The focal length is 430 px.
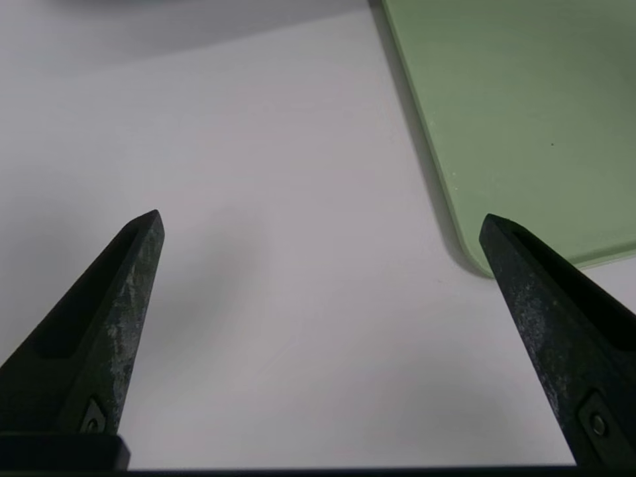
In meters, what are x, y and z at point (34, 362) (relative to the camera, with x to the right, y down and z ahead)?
(-0.049, 0.021, 0.069)

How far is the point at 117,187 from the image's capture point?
0.956 ft

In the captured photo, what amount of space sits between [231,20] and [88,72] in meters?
0.115

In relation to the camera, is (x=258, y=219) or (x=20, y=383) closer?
(x=20, y=383)

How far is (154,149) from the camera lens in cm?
29.8

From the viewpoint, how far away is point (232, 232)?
0.946 feet

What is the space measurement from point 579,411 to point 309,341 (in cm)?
19.9

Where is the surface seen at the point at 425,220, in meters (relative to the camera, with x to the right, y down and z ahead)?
(0.072, -0.012, 0.296)

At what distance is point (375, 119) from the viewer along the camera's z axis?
31.0cm

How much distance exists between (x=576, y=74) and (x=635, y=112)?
4.8 centimetres

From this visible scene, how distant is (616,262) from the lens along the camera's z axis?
0.969ft

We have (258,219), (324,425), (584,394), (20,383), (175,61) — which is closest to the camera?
(20,383)

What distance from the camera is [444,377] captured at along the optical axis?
0.903ft

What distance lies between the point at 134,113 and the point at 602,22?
1.163ft

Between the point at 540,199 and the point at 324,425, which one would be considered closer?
the point at 324,425

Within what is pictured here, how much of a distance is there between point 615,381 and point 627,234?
0.888 feet

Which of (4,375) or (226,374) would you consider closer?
(4,375)

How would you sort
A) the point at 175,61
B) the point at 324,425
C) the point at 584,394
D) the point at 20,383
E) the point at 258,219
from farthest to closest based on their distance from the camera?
the point at 175,61 → the point at 258,219 → the point at 324,425 → the point at 584,394 → the point at 20,383

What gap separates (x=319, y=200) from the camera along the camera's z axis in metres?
0.296

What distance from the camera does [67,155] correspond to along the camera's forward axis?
0.295m

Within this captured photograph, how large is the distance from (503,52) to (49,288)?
364 mm

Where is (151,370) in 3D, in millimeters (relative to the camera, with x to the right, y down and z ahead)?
(-108, 85, 267)

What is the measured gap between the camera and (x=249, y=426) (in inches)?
10.37
